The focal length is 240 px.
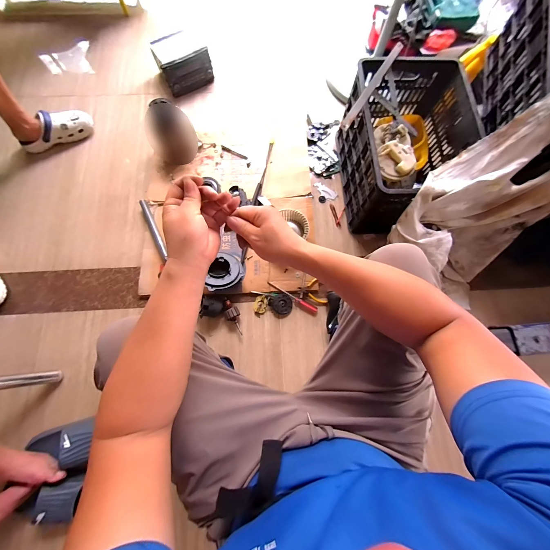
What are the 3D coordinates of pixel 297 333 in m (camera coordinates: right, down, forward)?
(0.078, 0.203, 0.833)

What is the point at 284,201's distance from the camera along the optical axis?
92.9 centimetres

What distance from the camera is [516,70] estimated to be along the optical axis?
2.300 feet

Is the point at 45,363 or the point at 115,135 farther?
the point at 115,135

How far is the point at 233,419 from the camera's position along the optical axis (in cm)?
39.8

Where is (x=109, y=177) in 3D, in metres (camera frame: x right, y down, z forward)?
(-0.676, -0.399, 0.984)

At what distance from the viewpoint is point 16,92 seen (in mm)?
1109

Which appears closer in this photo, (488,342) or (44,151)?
(488,342)

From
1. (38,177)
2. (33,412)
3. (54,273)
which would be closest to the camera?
(33,412)

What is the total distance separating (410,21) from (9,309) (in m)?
1.91

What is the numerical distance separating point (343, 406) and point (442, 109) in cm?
103.9

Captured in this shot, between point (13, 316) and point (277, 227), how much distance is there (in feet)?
3.45

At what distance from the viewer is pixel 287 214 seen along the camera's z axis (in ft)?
2.81

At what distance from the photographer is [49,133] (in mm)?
969

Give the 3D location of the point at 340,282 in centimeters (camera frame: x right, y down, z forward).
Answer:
(9.3, 1.1, 34.4)

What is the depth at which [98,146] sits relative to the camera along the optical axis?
101.3cm

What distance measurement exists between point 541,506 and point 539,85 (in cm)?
91.6

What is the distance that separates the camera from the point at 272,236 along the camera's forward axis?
0.34 m

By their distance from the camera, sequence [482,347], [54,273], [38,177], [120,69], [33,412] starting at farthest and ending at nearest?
[120,69]
[38,177]
[54,273]
[33,412]
[482,347]

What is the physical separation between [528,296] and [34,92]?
7.489ft

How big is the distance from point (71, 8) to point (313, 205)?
1.79 m

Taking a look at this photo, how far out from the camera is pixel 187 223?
308mm
